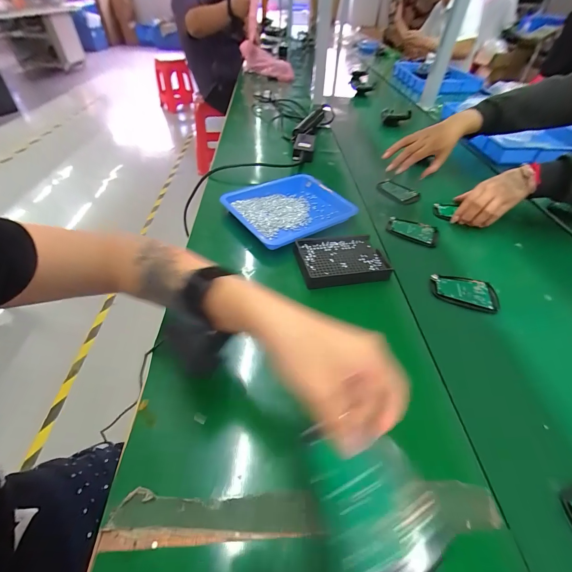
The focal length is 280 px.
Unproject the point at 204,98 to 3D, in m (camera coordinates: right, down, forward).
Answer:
(-0.537, -1.226, 1.858)

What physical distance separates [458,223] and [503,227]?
0.289 feet

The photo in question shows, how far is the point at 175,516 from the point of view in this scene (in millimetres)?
233

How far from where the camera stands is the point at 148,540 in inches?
8.82

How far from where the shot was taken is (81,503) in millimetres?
331

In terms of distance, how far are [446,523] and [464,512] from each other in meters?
0.020

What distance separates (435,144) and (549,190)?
232 mm

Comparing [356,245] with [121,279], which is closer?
[121,279]

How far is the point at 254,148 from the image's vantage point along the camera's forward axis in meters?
0.833

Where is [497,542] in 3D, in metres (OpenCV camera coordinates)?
(0.227, 0.275, 0.304)

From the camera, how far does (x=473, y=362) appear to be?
1.841ft

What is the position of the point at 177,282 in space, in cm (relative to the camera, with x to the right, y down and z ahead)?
(-9.7, -0.3, 25.1)

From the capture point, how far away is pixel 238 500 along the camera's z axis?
245 millimetres

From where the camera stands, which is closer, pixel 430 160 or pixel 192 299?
pixel 192 299

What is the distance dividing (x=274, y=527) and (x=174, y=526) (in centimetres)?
8.1

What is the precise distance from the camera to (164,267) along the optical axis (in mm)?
258

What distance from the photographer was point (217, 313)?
0.753 feet

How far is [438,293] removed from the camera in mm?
442

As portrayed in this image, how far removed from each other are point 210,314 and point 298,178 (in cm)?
45.6

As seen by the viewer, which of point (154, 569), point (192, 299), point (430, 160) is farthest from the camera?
point (430, 160)

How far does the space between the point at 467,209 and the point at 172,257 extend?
554mm

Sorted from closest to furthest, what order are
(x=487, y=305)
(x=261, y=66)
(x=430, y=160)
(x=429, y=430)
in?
(x=487, y=305), (x=429, y=430), (x=430, y=160), (x=261, y=66)

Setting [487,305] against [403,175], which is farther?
[403,175]
